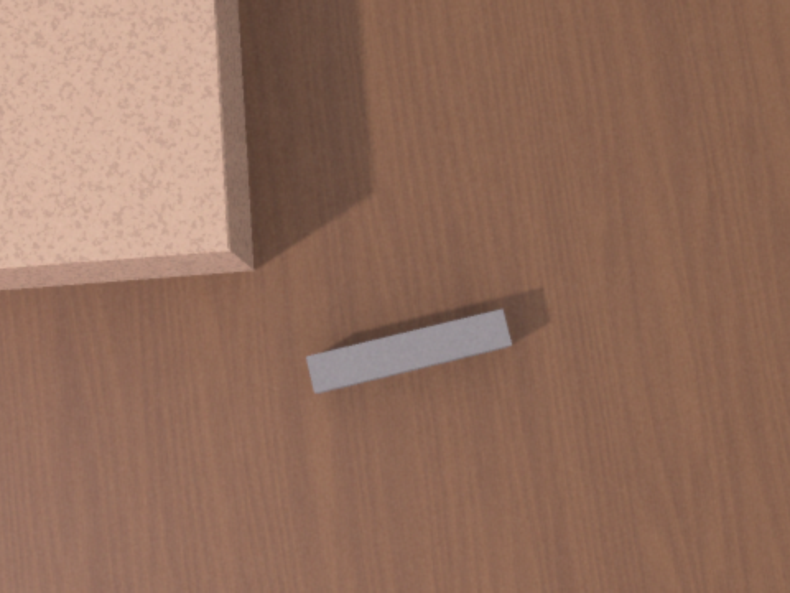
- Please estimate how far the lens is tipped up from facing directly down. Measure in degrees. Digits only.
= 7
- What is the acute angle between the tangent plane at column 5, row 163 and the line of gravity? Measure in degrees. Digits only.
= 90
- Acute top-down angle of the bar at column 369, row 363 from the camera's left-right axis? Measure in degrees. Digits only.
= 14
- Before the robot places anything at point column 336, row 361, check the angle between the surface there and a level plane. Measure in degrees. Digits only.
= 0
